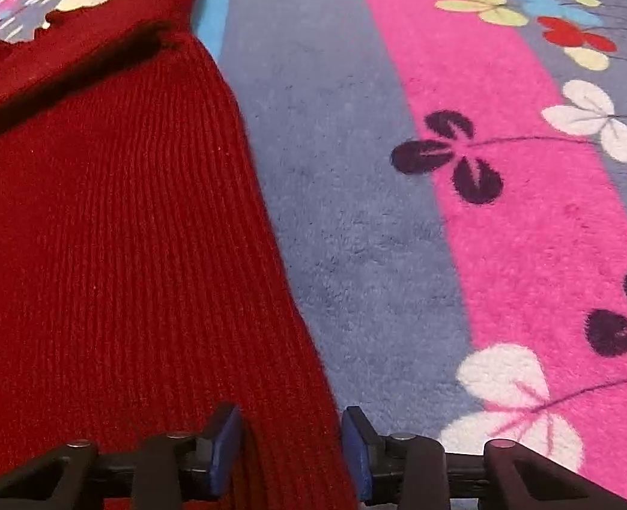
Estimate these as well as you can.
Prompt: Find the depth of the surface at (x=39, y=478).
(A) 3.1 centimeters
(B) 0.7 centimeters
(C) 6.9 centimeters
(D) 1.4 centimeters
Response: (C) 6.9 centimeters

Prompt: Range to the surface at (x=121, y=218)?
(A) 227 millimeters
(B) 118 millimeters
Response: (A) 227 millimeters

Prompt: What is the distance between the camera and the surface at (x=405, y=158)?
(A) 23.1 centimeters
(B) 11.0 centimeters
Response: (A) 23.1 centimeters

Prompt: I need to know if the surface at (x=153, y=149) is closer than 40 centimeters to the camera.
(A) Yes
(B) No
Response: (A) Yes

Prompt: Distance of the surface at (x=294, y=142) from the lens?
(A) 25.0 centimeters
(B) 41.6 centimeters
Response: (A) 25.0 centimeters

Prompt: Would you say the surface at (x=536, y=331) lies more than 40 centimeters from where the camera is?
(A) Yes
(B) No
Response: (B) No

